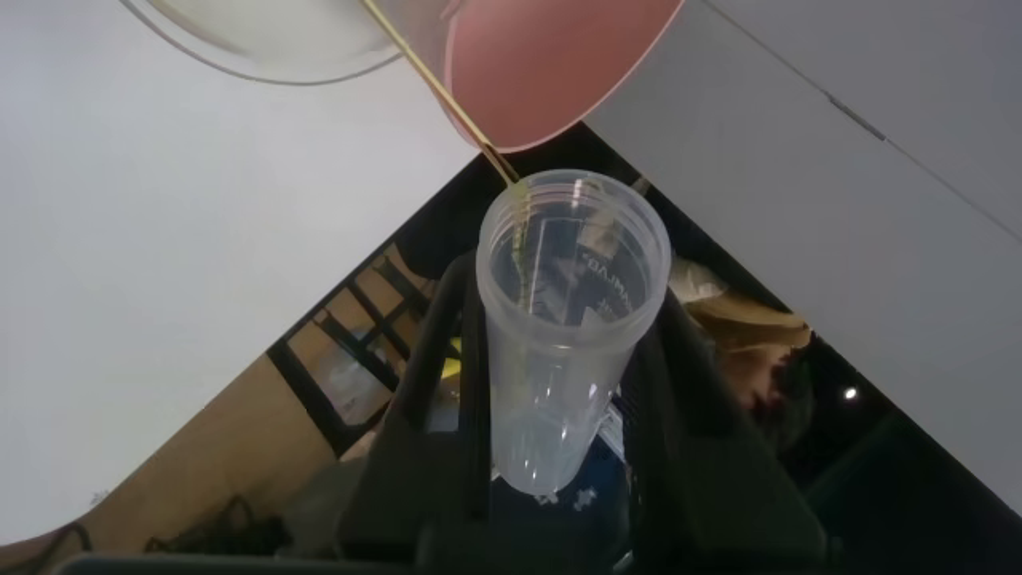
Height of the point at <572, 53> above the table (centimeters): 5
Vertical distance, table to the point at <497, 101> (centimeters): 5
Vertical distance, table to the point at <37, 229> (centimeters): 0
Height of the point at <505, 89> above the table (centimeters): 5
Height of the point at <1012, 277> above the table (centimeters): 31
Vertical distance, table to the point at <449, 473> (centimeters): 17
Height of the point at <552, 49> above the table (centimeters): 4
